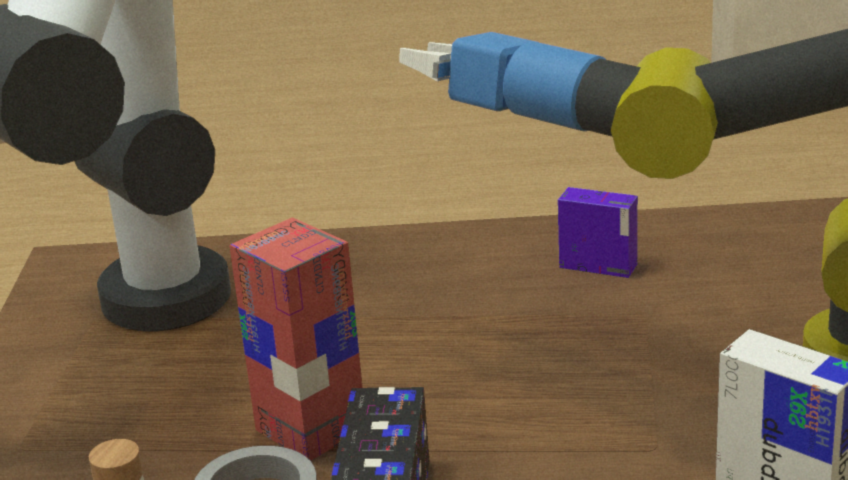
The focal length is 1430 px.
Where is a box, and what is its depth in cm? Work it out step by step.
Position in the image: (297, 333)
Edges: (285, 220), (318, 455)
Size in pixels = sqrt((318 - 285)^2 + (455 - 220)^2) = 237 px
Actual size: about 20.6 cm
Depth = focal length * actual size / size in pixels = 1430 * 20.6 / 237 = 124.3 cm
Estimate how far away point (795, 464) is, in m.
1.023
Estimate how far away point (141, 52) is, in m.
1.363
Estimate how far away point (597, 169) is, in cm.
339.1
